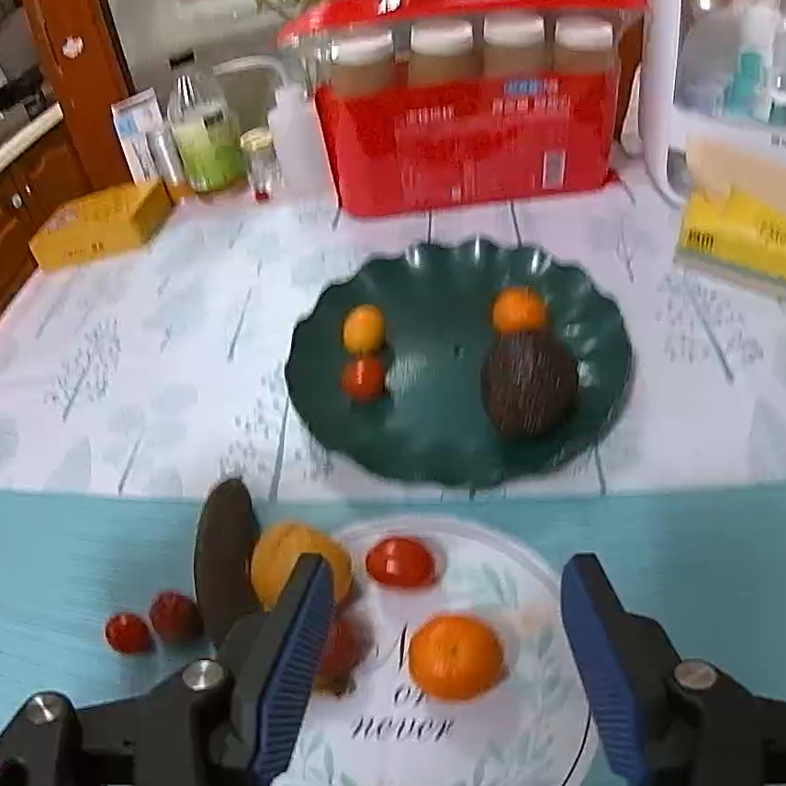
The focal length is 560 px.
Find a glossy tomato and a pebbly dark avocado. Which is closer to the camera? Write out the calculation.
Glossy tomato: pixel (400, 560), depth ≈ 28.8 cm
Pebbly dark avocado: pixel (528, 378), depth ≈ 32.2 cm
Compare the depths: 28.8 < 32.2
Closer: glossy tomato
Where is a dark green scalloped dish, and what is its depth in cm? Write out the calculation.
Position in the image: (426, 428)
Edge pixels: (292, 341), (628, 383)
Size in pixels = √((628 - 292)² + (383 - 341)²) = 339 px
Real size ≈ 24.0 cm
Distance from the camera = focal length × real size / size in pixels = 560 × 24.0 / 339 = 39.6 cm
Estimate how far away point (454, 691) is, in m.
0.242
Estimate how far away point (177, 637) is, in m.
0.274
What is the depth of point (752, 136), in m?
0.421
